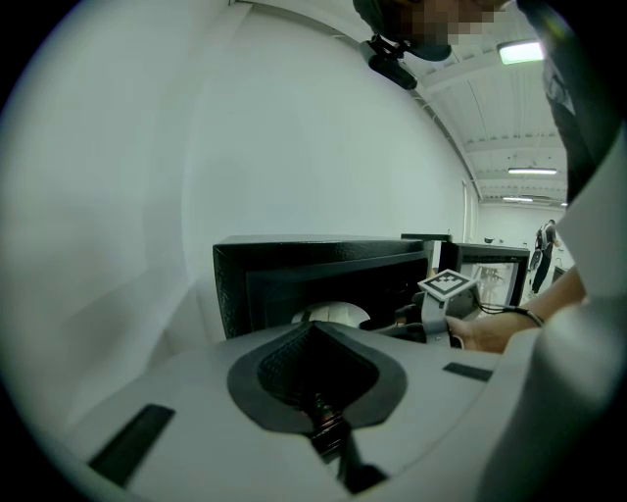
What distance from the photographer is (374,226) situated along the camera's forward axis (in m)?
0.851

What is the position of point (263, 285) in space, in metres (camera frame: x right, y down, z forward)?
(-0.040, 0.027, 0.111)

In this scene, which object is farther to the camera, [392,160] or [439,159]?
[439,159]

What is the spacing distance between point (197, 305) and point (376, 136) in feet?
4.369

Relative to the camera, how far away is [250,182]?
51.2 cm

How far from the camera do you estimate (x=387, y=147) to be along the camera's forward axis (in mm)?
844

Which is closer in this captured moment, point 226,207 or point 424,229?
point 226,207

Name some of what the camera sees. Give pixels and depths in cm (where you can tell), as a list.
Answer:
- oven (323,270): 13.6 cm
- pale disc (330,315)

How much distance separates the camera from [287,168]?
570mm

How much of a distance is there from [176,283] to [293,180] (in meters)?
0.613

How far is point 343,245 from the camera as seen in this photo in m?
0.142

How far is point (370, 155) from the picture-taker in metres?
0.777

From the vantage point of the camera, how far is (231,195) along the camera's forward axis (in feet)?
1.600

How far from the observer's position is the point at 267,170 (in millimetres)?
535

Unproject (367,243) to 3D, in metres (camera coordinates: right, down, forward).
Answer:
(0.060, -0.008, 0.159)

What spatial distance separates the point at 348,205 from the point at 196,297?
0.799 m

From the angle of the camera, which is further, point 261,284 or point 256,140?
point 256,140

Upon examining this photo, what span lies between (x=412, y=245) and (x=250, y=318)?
0.242m
